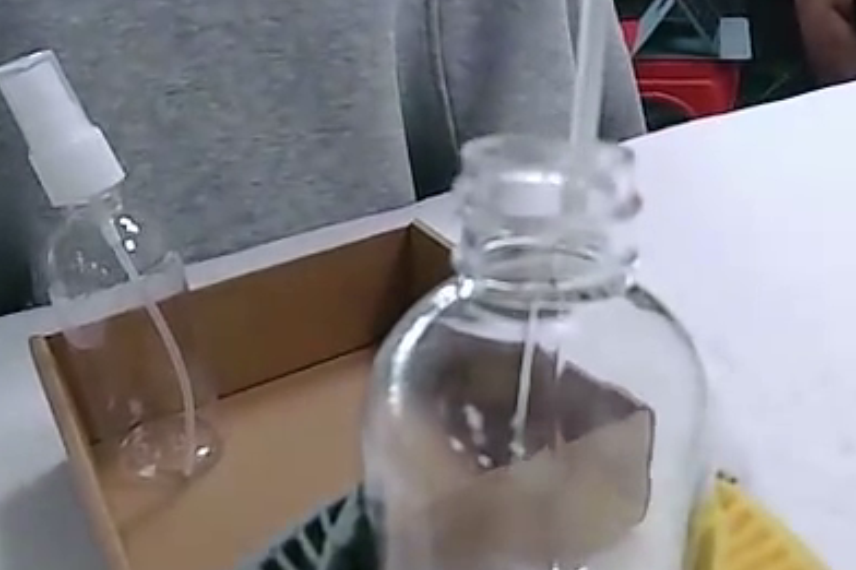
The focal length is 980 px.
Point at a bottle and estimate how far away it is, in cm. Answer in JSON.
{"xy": [533, 435], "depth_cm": 10.6}
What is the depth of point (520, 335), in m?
0.108
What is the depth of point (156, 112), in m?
0.514
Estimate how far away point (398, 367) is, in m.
0.114
